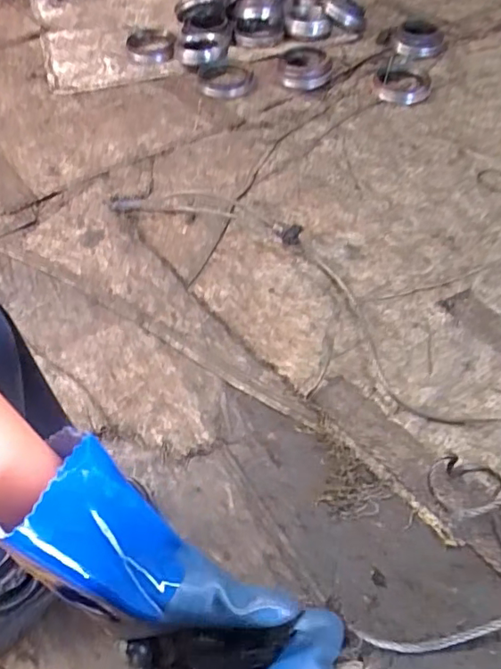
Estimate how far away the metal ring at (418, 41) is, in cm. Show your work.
Edge pixels: (391, 39), (444, 39)
Actual span ≈ 15.3 cm
Apparent span = 444 - 391 = 53 px
Focal length ≈ 530 px
Distance from the camera = focal length × actual span / apparent span = 530 × 15.3 / 53 = 153.0 cm
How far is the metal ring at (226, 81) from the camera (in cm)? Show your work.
Edge pixels: (198, 81), (254, 81)
Actual span ≈ 16.1 cm
Apparent span = 254 - 198 = 56 px
Distance from the camera = focal length × actual span / apparent span = 530 × 16.1 / 56 = 152.4 cm
